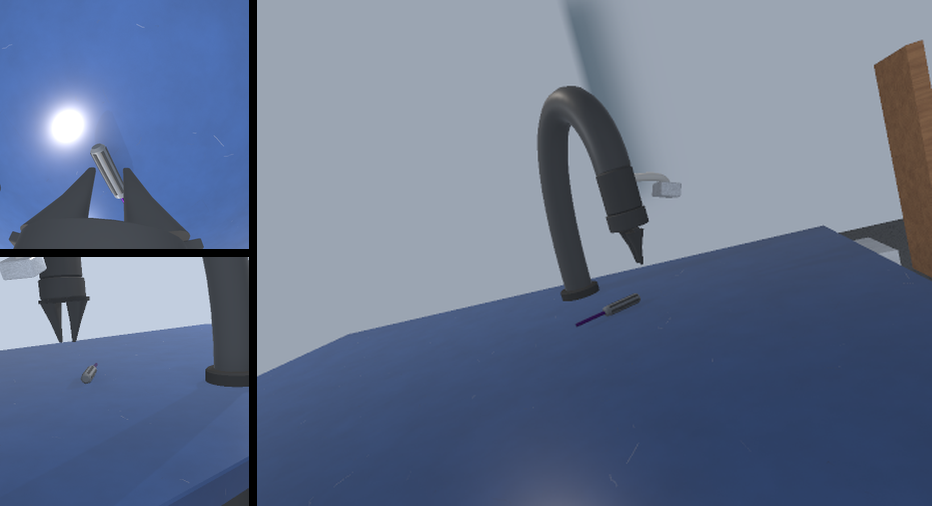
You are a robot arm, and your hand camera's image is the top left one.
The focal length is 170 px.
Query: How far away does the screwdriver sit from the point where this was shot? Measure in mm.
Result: About 182 mm.
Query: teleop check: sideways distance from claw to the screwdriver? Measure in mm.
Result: 6 mm left.
